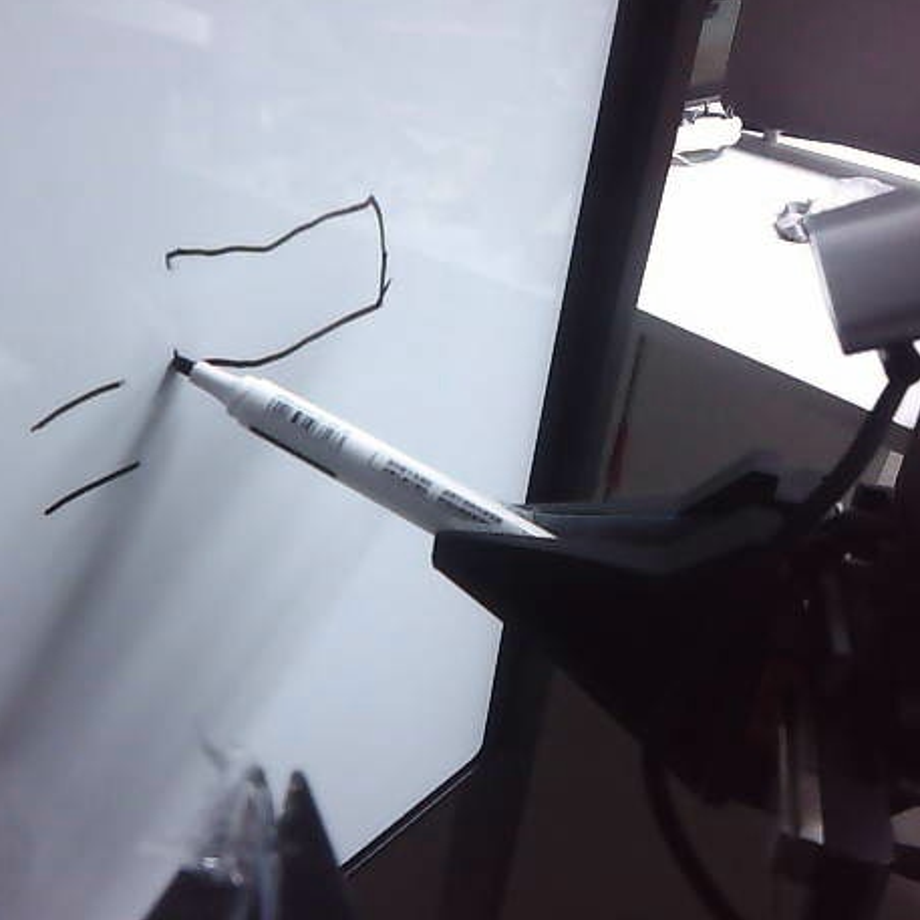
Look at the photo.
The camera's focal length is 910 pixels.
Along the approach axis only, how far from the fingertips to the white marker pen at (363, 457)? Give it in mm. It's 145 millimetres.
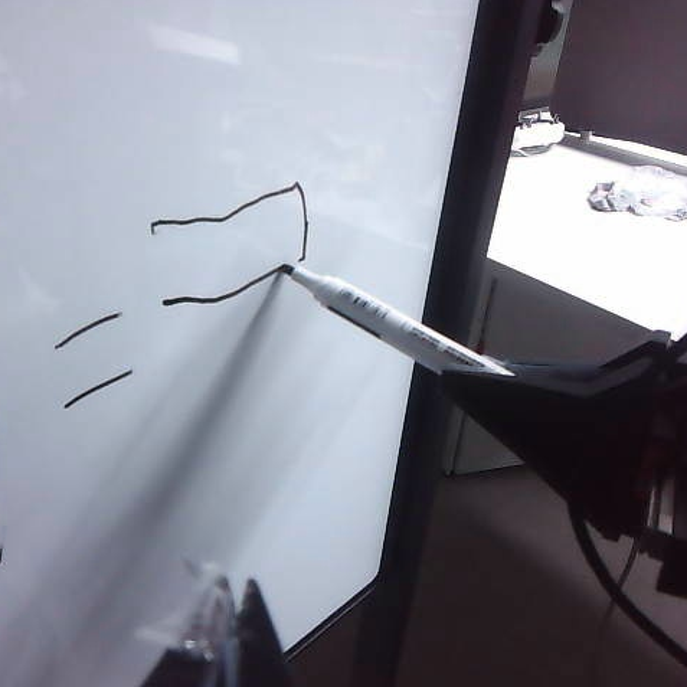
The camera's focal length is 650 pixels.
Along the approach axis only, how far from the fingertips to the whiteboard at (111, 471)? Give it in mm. It's 159 millimetres.
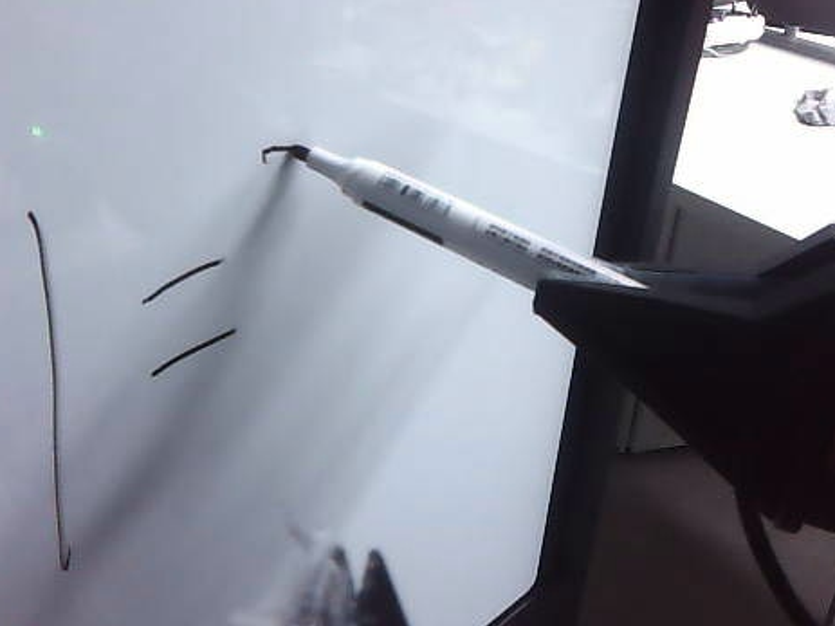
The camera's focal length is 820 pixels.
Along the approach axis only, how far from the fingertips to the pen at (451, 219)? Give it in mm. It's 152 millimetres.
